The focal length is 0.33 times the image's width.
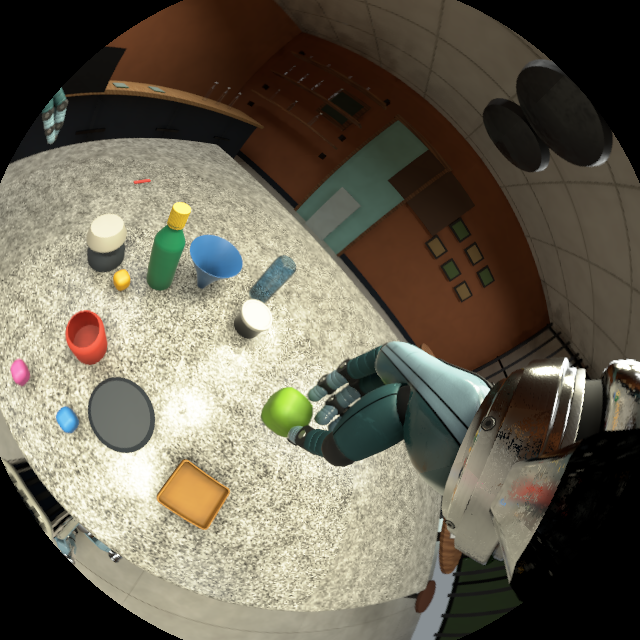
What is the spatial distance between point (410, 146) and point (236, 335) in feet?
12.469

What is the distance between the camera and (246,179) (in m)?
0.833

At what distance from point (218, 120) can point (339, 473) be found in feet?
11.397

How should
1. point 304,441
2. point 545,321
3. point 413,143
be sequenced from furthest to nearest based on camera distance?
point 545,321, point 413,143, point 304,441

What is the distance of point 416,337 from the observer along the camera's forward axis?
13.404ft

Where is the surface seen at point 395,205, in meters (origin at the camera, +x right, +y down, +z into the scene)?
(1.253, -1.900, 2.970)

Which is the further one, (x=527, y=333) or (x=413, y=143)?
(x=527, y=333)

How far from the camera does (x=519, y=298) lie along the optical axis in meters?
2.836

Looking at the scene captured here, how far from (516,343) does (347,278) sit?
192.80 inches

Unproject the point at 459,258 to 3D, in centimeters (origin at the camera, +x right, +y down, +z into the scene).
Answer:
(247.2, -109.0, 303.9)

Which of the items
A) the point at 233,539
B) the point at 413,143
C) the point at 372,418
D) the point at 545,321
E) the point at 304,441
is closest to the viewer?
the point at 372,418

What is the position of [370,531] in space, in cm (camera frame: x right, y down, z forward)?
(13.5, 56.5, 34.4)

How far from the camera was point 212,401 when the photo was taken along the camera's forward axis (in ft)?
1.037

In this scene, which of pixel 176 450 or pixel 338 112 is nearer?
pixel 176 450

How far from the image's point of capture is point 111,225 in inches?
8.43

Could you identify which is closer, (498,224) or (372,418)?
(372,418)

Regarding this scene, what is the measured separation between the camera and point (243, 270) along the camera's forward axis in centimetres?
53.5

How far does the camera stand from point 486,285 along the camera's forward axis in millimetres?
3011

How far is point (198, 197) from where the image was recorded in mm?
533

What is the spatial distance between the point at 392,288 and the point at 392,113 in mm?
3292

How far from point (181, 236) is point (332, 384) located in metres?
0.326

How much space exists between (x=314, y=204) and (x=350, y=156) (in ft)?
3.622

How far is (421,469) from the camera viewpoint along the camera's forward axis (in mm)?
50
